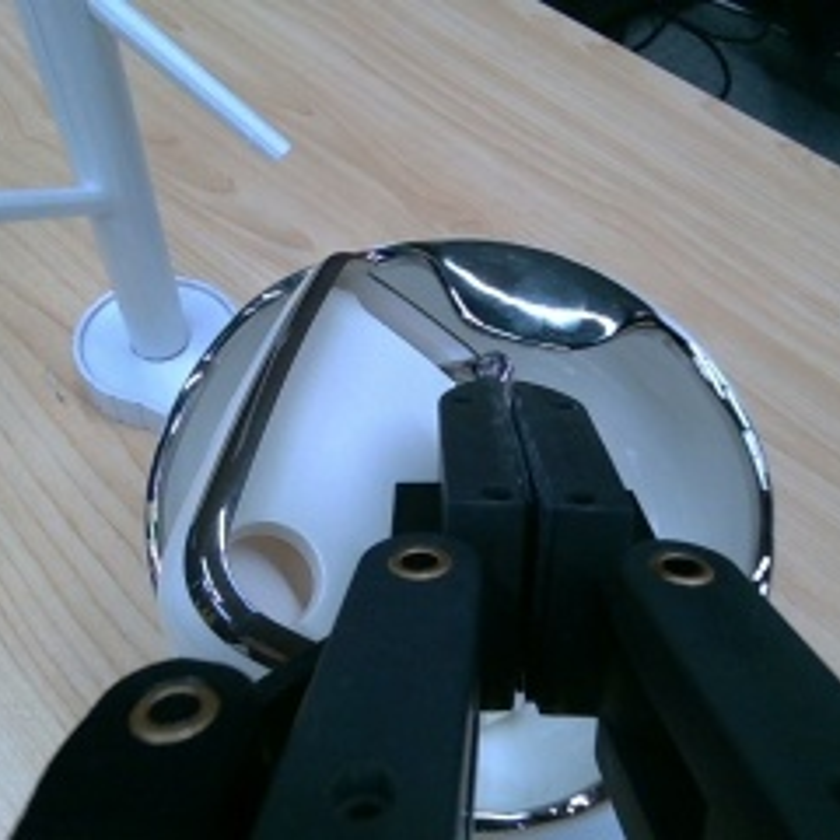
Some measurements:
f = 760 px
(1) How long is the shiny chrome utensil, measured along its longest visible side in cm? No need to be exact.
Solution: 4
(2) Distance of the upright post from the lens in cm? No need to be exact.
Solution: 21
